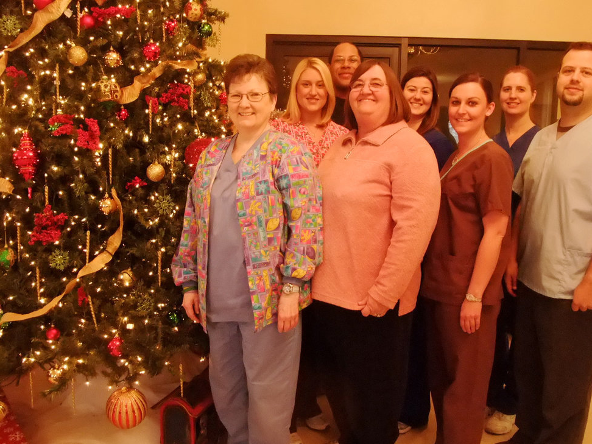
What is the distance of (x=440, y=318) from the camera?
5.78 feet

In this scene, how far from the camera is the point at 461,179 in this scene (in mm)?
1662

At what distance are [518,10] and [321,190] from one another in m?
2.77

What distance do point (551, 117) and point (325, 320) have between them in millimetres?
3013

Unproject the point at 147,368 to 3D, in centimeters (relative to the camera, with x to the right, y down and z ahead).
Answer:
(-63, 63, 199)

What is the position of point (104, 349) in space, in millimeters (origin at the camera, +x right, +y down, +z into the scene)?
(-803, 539, 1980)

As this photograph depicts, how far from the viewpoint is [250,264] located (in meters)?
1.59

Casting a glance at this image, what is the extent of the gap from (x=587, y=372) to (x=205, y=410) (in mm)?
1556

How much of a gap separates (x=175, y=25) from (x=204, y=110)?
39 centimetres

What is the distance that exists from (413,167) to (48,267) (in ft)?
5.11

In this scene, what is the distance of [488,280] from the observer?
1668 mm

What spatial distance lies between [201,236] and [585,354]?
1.49 meters

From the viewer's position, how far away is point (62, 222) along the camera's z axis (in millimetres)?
1913

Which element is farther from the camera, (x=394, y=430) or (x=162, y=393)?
(x=162, y=393)

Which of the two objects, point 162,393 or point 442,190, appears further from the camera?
point 162,393

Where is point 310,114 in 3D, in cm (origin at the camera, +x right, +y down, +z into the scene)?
(7, -50, 214)

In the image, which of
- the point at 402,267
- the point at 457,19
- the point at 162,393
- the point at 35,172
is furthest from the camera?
the point at 457,19

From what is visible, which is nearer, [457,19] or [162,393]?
[162,393]

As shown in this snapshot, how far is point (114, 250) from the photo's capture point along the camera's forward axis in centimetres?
195

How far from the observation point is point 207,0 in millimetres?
2277

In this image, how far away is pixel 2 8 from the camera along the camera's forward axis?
6.35ft

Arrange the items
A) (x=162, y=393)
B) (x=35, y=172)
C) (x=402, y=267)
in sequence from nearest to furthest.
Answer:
(x=402, y=267) < (x=35, y=172) < (x=162, y=393)

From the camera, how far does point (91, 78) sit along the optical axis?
193 cm
